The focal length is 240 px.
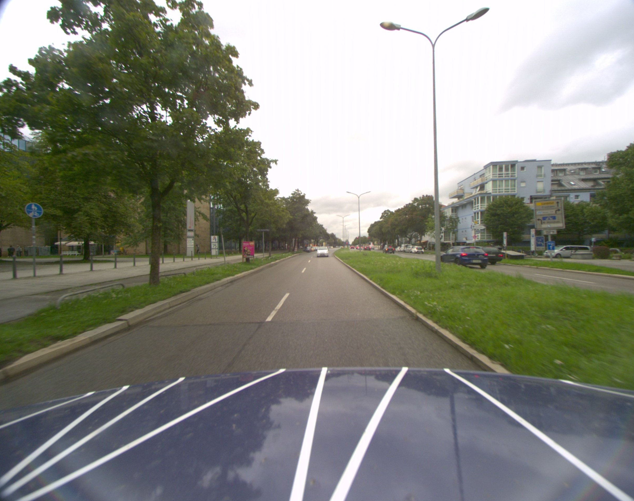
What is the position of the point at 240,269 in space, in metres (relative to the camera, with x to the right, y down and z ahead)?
(-4.67, 1.20, 14.79)

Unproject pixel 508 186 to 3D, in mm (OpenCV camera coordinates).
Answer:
(34441, -11370, 41248)

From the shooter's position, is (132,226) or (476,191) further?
(476,191)

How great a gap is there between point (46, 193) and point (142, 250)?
20.7 m

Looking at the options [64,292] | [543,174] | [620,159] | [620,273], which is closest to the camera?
[64,292]

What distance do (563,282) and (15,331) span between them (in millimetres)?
17358

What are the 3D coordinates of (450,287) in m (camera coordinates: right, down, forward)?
(4.43, 1.22, 7.69)

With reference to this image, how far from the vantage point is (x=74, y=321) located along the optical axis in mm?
5394

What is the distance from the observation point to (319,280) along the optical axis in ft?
37.2

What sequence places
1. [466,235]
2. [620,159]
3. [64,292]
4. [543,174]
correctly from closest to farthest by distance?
1. [64,292]
2. [620,159]
3. [543,174]
4. [466,235]

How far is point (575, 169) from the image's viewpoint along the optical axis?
4395 centimetres

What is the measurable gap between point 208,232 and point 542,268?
53.8 metres

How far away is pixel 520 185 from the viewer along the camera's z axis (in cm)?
4171

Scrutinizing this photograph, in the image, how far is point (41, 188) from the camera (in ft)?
65.3

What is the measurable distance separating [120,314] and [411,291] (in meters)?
7.68

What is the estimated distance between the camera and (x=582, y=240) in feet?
124

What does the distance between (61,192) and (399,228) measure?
58.9 meters

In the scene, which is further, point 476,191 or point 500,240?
point 476,191

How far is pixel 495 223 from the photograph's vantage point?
38712 mm

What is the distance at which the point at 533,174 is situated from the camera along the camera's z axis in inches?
1627

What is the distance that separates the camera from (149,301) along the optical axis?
6.87 m

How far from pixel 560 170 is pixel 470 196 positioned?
49.5 ft

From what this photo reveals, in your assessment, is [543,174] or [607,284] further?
[543,174]
